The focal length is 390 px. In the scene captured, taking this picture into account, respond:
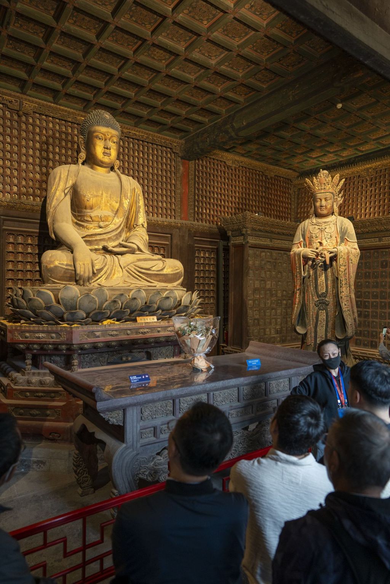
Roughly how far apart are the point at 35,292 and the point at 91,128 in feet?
8.84

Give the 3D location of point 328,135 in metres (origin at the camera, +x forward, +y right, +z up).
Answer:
(7.10, 2.44, 2.86)

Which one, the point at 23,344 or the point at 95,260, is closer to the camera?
the point at 23,344

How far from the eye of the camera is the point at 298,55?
15.9 feet

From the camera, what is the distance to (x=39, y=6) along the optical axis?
13.5ft

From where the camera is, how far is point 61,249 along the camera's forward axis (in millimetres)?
5141

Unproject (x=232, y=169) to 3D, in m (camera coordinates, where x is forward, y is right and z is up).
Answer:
(7.98, 0.78, 2.53)

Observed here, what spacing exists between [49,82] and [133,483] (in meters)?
5.48

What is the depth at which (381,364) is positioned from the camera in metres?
2.01

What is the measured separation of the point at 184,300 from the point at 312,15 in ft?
10.5

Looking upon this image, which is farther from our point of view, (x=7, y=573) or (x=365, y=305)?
(x=365, y=305)

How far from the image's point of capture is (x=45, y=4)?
4.10m

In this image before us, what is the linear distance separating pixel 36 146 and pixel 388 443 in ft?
20.4

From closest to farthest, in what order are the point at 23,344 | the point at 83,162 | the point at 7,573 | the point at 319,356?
the point at 7,573, the point at 319,356, the point at 23,344, the point at 83,162

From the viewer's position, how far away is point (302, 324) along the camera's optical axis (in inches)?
204

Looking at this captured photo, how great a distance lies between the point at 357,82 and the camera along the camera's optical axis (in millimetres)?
4699

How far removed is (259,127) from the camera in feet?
19.9

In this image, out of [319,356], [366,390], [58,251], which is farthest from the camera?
[58,251]

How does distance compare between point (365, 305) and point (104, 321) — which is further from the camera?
point (365, 305)

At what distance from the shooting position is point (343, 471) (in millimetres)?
926

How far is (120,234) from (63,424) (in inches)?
122

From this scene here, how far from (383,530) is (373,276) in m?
7.18

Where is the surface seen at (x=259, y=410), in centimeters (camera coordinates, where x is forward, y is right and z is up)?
(276, 46, -85)
